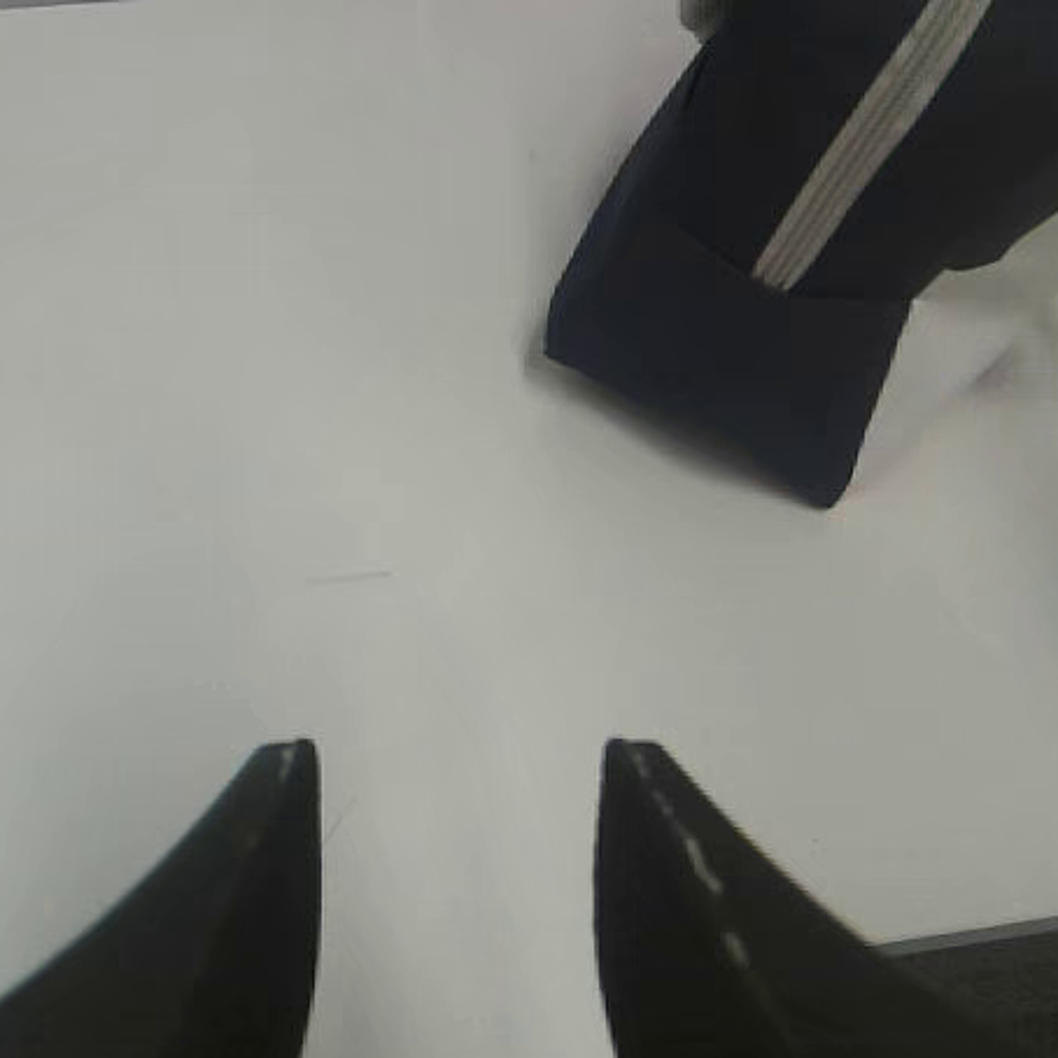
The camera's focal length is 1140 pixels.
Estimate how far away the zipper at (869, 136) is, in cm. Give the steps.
Physical size ≈ 1.6 cm
Endpoints: (846, 121), (892, 152)
Apparent size = √((892 - 846)² + (152 - 121)²) = 55 px
Depth = focal length · physical size / apparent size = 1140 · 1.6 / 55 = 33.2 cm
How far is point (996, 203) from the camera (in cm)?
34.1
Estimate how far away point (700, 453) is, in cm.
45.8
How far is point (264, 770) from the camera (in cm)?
10.9
